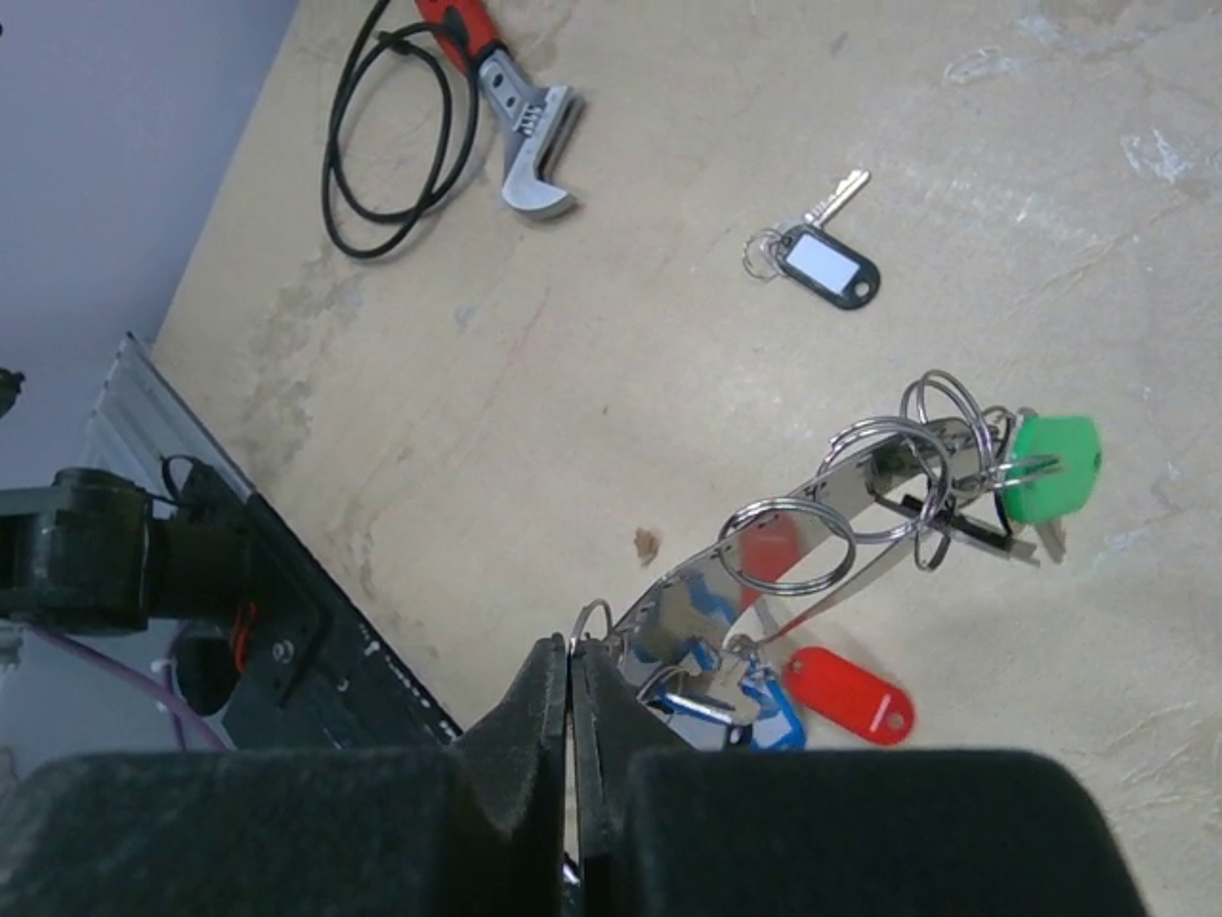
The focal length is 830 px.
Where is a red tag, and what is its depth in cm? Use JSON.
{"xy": [867, 705], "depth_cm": 30.0}
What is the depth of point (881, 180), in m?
0.337
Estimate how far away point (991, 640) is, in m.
0.286
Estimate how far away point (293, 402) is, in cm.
56.3
